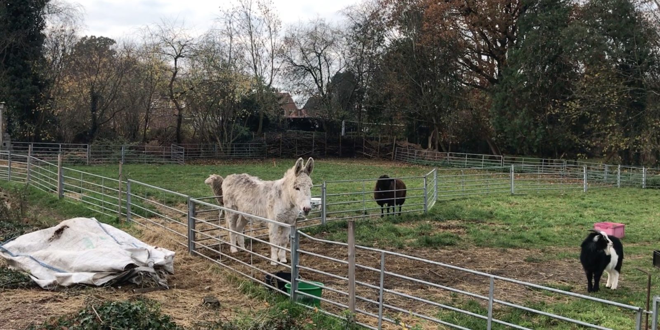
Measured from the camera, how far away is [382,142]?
32531 mm

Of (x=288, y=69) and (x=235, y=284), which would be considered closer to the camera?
(x=235, y=284)

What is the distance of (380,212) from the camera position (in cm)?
1200

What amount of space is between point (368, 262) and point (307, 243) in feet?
5.09

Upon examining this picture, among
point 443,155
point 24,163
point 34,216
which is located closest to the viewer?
point 34,216

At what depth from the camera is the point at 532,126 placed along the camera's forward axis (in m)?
24.2

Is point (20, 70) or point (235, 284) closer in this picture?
point (235, 284)

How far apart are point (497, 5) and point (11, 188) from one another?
23089 mm

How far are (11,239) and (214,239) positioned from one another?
2748 mm

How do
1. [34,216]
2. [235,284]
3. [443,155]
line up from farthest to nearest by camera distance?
[443,155] → [34,216] → [235,284]

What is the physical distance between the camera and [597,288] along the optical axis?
6117mm

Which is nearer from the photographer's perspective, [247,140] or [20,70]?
[20,70]

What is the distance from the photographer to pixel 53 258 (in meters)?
5.61

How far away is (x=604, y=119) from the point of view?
22234mm

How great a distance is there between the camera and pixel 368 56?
107 feet

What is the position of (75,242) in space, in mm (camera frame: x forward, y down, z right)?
(5918, 935, -3081)

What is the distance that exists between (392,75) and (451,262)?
77.8 feet

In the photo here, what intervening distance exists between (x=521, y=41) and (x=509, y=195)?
1258 cm

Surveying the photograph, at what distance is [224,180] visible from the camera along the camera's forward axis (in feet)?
27.6

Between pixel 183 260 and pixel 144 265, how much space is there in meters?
1.21

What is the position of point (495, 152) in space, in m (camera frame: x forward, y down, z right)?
(28.48, -0.76, 9.64)

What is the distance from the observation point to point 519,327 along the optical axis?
339 cm

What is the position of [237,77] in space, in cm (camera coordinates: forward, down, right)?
(2827, -506, -533)
